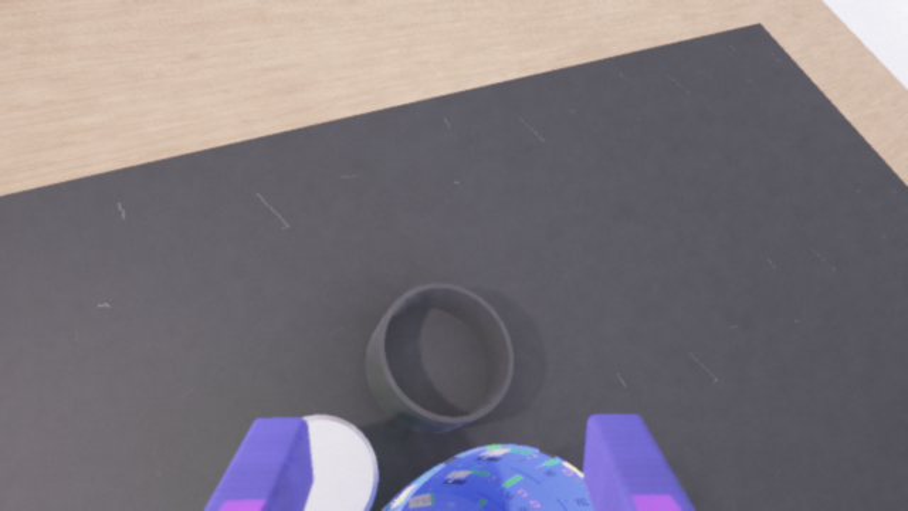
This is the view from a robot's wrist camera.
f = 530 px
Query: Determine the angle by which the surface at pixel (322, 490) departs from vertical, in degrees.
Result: 90 degrees
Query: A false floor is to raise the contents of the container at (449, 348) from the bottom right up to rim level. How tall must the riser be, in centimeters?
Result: 4.5 cm
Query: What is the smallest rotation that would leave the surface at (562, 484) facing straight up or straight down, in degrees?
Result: 86 degrees
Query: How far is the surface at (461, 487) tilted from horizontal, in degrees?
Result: 80 degrees
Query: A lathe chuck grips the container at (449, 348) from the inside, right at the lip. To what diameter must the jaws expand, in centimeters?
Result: 11.4 cm
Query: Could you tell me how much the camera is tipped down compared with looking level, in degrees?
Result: 54 degrees
